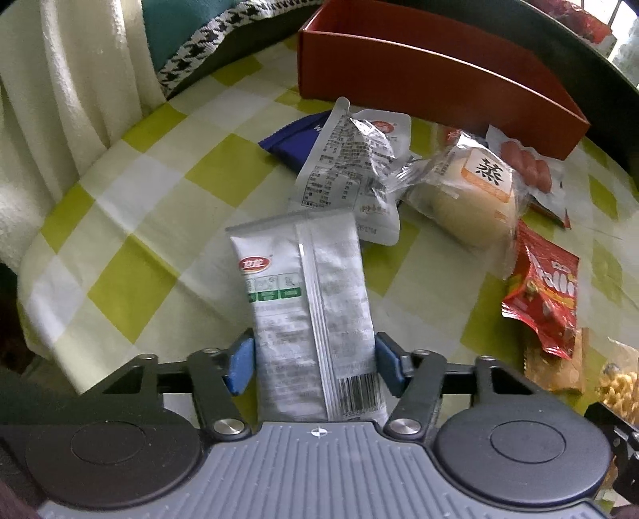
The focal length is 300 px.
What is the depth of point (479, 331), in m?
0.165
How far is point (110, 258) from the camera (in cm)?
16.8
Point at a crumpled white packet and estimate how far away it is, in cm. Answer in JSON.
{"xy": [352, 168], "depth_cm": 15.9}
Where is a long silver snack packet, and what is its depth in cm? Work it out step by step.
Pixel: (304, 288)
Edges: (253, 330), (369, 310)
Span in pixels = √((369 − 253)² + (330 − 310)²) = 118 px
True span ≈ 5.4 cm
Depth = focal length × true span ÷ span in pixels = 300 × 5.4 ÷ 118 = 13.7 cm
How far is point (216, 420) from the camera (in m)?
0.062
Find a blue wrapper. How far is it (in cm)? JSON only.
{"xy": [292, 140], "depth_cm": 19.6}
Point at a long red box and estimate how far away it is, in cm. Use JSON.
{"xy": [419, 76], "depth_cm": 19.4}
